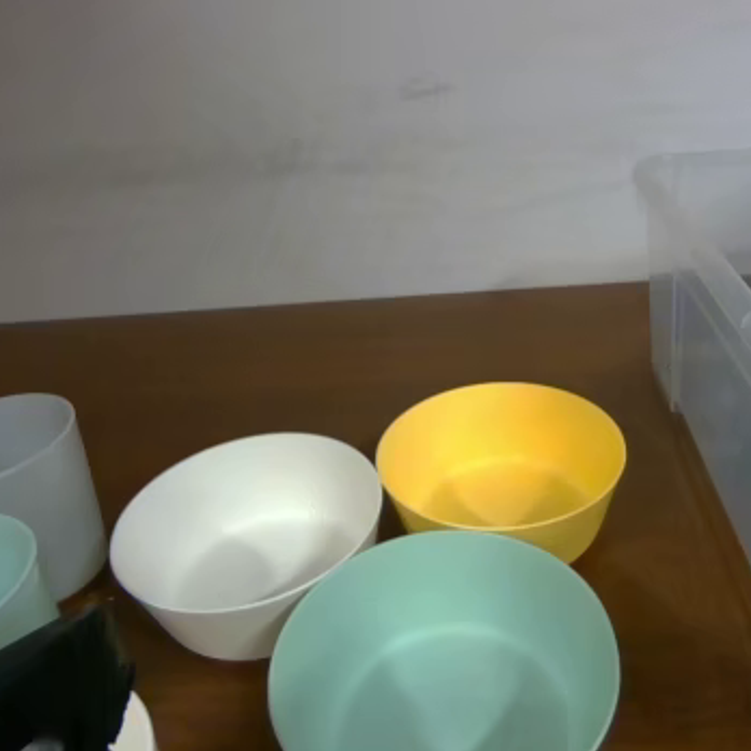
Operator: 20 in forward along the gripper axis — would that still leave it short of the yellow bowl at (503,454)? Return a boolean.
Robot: false
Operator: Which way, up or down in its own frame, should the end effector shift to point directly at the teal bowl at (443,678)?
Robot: For pointing at the teal bowl at (443,678), the required vertical shift in gripper coordinates is down.
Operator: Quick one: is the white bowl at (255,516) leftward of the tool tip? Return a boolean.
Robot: true
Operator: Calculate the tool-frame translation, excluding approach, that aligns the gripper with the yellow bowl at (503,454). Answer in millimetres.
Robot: It's 21 mm right and 135 mm down.
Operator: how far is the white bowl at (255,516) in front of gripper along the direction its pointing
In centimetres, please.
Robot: Roughly 22.7 cm.
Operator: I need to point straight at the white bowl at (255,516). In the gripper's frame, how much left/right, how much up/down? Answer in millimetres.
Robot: Move the gripper 110 mm left and 148 mm down.
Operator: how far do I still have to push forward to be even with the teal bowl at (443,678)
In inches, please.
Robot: Around 5.1 in to go.
